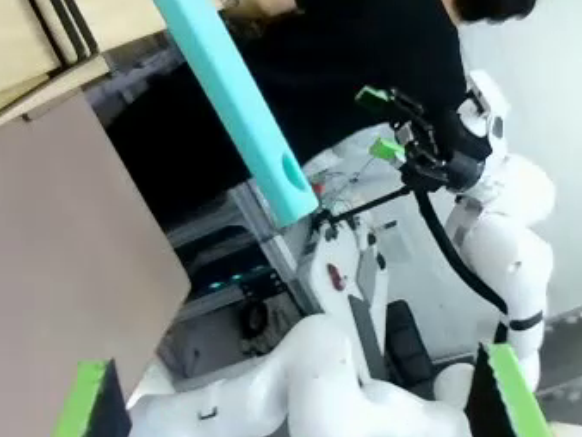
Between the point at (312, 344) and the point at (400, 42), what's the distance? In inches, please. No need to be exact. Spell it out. thirty-one inches
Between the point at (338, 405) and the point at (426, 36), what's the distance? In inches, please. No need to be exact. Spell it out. thirty-six inches
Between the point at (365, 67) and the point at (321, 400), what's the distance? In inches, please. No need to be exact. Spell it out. thirty-two inches
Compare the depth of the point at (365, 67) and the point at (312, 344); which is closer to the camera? the point at (312, 344)
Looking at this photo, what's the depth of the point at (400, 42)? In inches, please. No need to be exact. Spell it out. fifty-five inches
